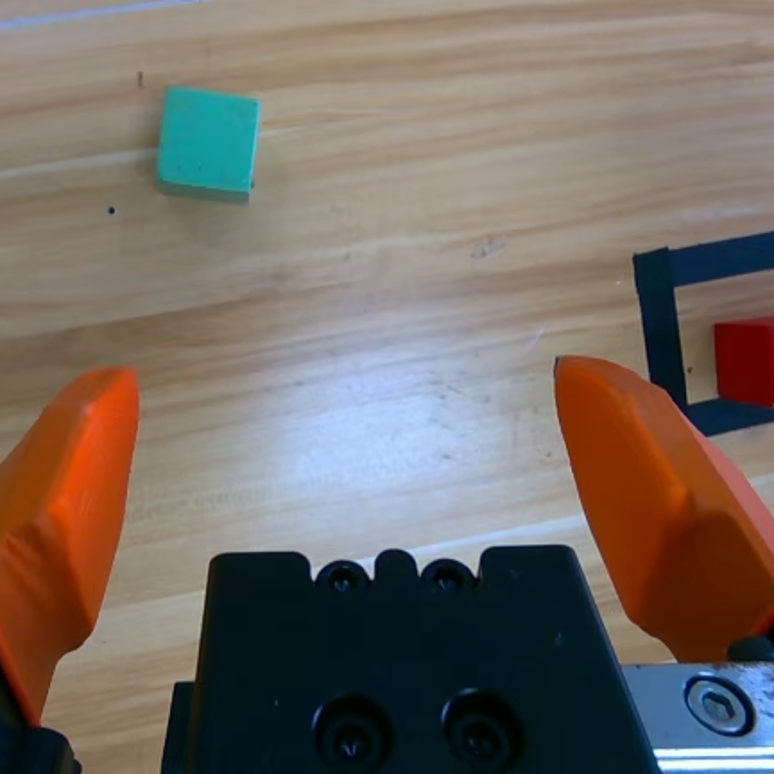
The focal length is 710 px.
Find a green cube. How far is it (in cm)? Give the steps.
Pixel: (210, 140)
Opposite edges: (201, 194), (215, 91)
Span in pixels = √((215 - 201)² + (194 - 91)²) = 104 px
True span ≈ 4.3 cm
Distance from the camera = focal length × true span / span in pixels = 710 × 4.3 / 104 = 29.4 cm
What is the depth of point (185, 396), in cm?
34.5
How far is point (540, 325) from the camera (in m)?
0.361
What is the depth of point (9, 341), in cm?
33.5
